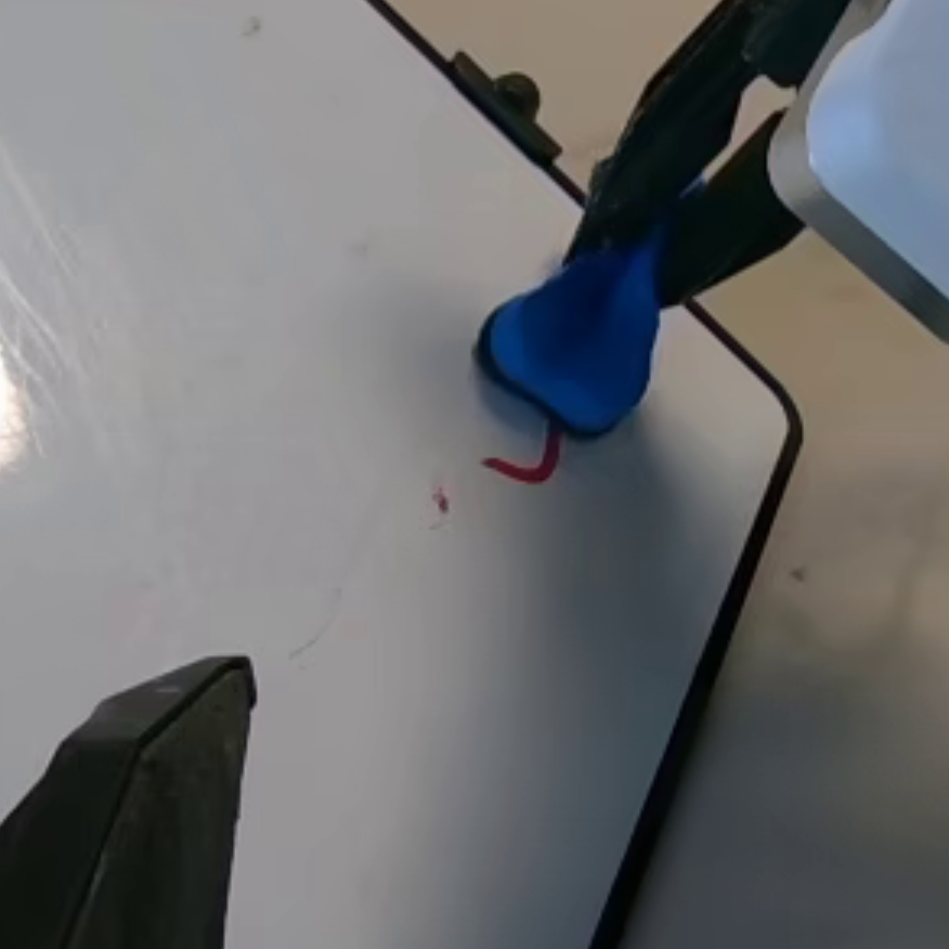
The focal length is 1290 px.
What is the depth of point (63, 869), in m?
0.08
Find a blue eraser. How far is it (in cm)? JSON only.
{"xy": [570, 346], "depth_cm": 26.6}
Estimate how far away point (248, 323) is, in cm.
22.4
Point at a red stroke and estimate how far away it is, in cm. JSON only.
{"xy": [541, 469], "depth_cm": 25.7}
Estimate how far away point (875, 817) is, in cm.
23.5
